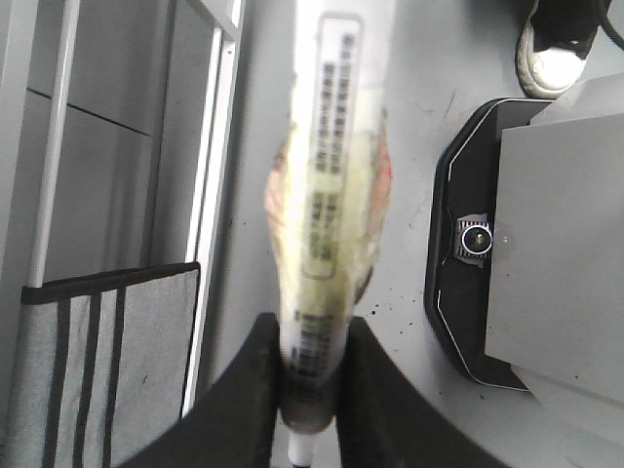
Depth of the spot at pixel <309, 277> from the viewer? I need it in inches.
~3.3 in
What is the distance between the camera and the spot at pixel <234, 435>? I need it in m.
~0.067 m
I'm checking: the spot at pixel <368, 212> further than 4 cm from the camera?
yes
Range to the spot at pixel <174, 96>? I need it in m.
~1.055 m
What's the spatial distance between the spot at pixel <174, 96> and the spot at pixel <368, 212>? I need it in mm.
~1055 mm
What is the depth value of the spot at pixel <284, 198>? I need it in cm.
~8.2 cm
